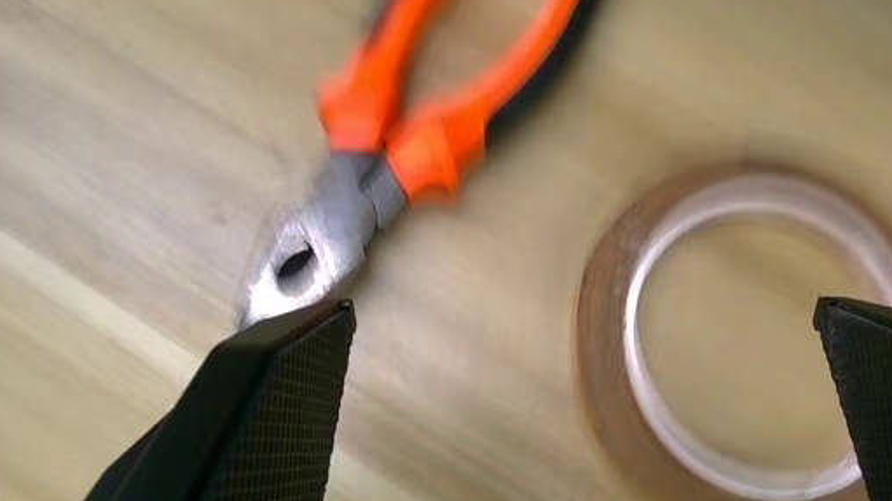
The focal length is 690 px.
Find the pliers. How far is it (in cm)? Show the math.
Location: (388, 161)
Edges: (340, 71), (471, 165)
Span in pixels = sqrt((471 - 340)**2 + (165 - 71)**2) = 161 px
Actual span ~ 4.4 cm
Distance from the camera = focal length * actual span / span in pixels = 690 * 4.4 / 161 = 18.9 cm
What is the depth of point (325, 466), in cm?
8.8
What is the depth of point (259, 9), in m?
0.203
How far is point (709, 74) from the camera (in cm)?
21.6
